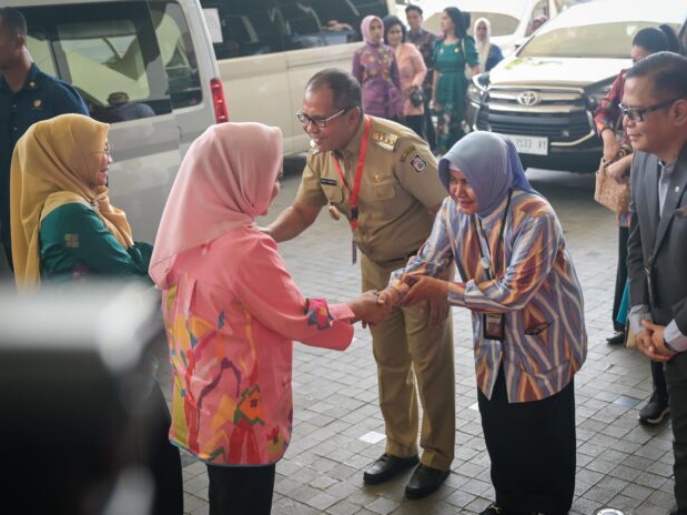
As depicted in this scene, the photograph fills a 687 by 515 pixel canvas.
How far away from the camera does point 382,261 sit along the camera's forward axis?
404 centimetres

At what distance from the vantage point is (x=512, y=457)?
3.60 m

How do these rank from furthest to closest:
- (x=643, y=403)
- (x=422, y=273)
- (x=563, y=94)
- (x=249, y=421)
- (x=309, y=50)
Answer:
(x=309, y=50) → (x=563, y=94) → (x=643, y=403) → (x=422, y=273) → (x=249, y=421)

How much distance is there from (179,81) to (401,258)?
10.0ft

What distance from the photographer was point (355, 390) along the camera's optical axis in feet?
17.2

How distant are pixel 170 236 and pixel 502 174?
1.18 meters

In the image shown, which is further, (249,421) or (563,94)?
(563,94)

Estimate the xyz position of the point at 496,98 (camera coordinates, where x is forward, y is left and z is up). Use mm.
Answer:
(9713, -1607, 1671)

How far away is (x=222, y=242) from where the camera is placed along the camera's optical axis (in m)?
2.87

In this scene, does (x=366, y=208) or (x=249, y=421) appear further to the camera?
(x=366, y=208)

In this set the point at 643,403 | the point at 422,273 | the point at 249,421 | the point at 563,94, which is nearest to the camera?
the point at 249,421

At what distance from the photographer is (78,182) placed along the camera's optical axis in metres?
3.75

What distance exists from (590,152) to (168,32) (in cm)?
459

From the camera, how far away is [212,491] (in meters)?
3.11

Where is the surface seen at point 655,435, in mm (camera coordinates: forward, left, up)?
(4494, -1517, -866)

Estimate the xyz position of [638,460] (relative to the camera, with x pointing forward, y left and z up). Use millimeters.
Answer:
(4269, -1363, -935)

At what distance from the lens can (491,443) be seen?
366cm

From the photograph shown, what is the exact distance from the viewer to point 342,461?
4.43 meters

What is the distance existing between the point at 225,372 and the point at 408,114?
830 cm

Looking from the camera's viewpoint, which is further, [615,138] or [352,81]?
[615,138]

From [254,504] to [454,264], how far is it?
52.5 inches

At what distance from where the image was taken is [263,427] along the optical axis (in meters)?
2.96

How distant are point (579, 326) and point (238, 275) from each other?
1352 mm
